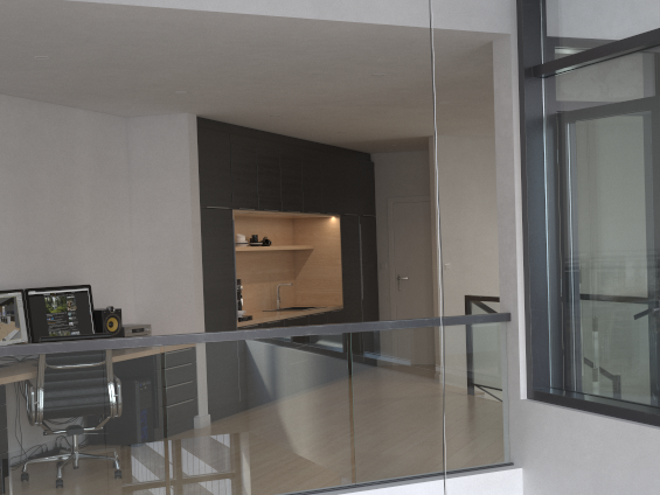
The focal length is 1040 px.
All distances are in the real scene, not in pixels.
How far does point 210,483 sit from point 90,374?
84cm

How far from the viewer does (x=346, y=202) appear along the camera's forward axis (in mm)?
12268

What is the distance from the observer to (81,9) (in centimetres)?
518

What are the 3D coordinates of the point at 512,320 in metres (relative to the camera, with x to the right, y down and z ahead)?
(1.06, 0.42, 5.97)

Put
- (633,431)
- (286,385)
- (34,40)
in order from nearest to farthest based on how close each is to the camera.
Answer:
1. (633,431)
2. (286,385)
3. (34,40)

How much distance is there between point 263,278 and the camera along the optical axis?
1153 cm

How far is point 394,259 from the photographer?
13115mm

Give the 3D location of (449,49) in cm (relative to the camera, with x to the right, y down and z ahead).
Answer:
(73, -121, 634)

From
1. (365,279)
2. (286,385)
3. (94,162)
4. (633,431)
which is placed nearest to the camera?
(633,431)

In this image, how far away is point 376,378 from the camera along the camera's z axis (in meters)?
5.67

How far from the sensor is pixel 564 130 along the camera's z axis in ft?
18.8

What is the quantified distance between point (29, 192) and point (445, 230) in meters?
4.81

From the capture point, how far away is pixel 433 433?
5798mm

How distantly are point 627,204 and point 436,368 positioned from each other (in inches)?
55.8

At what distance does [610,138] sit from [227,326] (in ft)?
16.3

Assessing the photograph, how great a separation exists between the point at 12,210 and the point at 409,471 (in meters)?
3.77

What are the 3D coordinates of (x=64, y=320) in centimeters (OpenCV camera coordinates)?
(-201, 56, 806)

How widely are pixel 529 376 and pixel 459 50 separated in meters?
2.05

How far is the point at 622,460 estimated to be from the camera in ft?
16.6

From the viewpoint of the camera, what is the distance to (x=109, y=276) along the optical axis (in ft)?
29.1

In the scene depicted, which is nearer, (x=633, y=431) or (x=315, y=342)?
(x=633, y=431)

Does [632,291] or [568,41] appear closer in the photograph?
[632,291]

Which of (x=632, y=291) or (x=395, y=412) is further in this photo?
(x=395, y=412)
